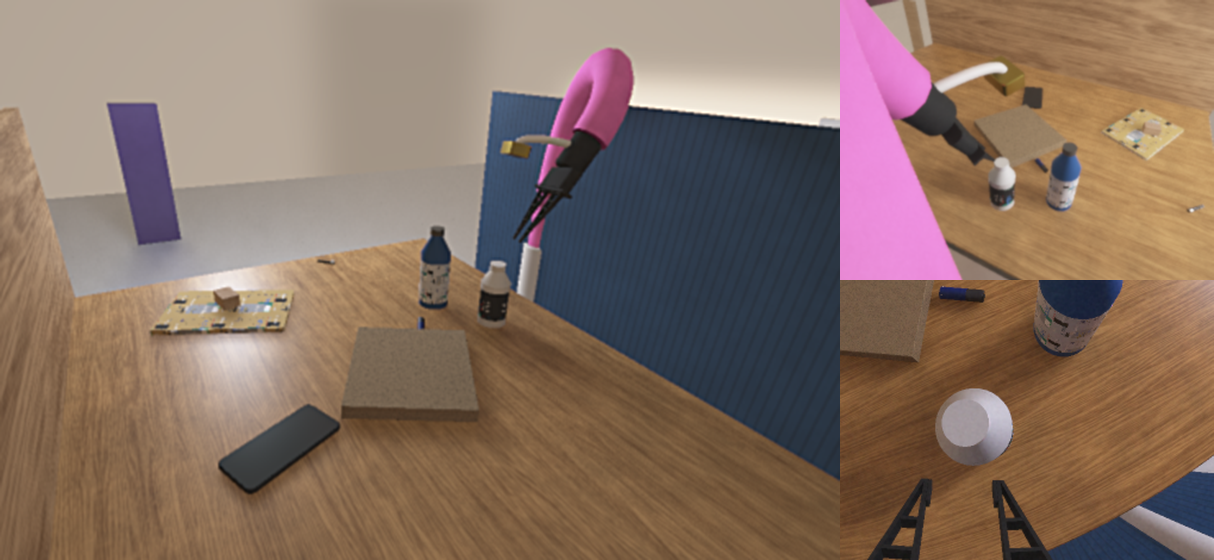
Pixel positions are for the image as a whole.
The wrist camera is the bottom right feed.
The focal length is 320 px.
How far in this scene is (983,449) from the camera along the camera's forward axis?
22.1 centimetres

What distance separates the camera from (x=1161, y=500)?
878 millimetres

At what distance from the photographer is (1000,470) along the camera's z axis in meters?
0.324

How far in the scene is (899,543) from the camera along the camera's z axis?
31.3cm

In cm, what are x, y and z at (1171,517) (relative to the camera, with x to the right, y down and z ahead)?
(36.4, 24.8, 73.1)

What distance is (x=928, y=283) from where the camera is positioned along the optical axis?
32.0 cm

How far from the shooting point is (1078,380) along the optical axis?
1.097ft

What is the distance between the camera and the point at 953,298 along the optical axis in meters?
0.328

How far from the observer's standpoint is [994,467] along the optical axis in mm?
324

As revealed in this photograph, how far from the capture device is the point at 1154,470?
32.9 centimetres
